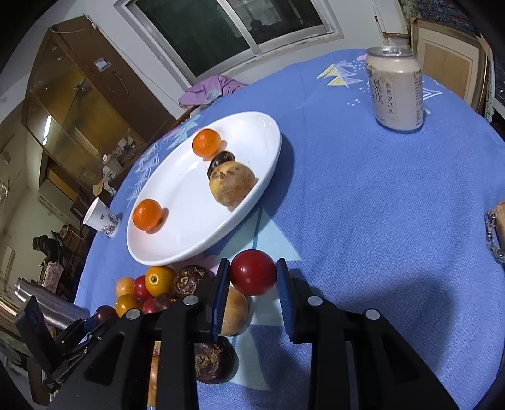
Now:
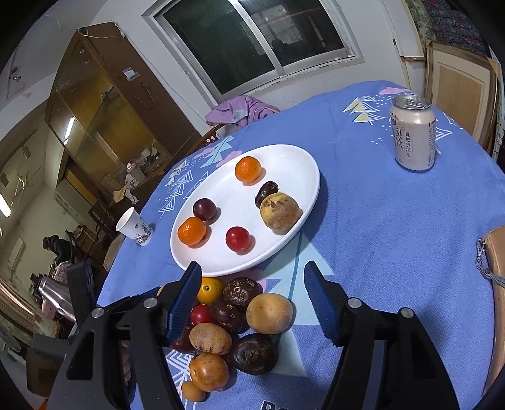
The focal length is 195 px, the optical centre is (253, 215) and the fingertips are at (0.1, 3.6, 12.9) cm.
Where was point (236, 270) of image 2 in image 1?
[184, 256]
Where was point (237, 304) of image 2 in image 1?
[184, 297]
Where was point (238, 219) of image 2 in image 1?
[194, 197]
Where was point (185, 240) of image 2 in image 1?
[140, 225]
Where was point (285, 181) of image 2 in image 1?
[245, 152]
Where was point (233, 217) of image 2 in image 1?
[189, 196]
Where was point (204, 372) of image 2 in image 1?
[153, 377]
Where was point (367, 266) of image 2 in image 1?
[344, 247]
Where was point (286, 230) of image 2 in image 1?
[237, 204]
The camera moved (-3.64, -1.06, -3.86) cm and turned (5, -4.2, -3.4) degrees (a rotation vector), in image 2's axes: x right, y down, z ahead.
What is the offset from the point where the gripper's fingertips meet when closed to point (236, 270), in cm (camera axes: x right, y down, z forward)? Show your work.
Match in image 1: (184, 256)
Lens distortion: too large to triangulate
Depth ≈ 19.4 cm
Right of the camera ≈ -1.8 cm
Down from the camera ≈ 5.7 cm
From the fingertips = (right, down, depth) - fingertips = (-1.8, 5.7, 19.4) - (0.1, 3.6, 12.9) = (-1.9, 2.1, 6.5) cm
Would the fingertips close on that exact spot? no
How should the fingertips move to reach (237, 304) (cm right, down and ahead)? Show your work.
Match in image 1: (184, 297)
Lens distortion: too large to triangulate
Depth ≈ 18.7 cm
Right of the camera ≈ -1.7 cm
Down from the camera ≈ 9.3 cm
From the fingertips = (right, down, depth) - fingertips = (-1.7, 9.3, 18.7) - (0.1, 3.6, 12.9) = (-1.8, 5.7, 5.8) cm
Would the fingertips close on that exact spot? no
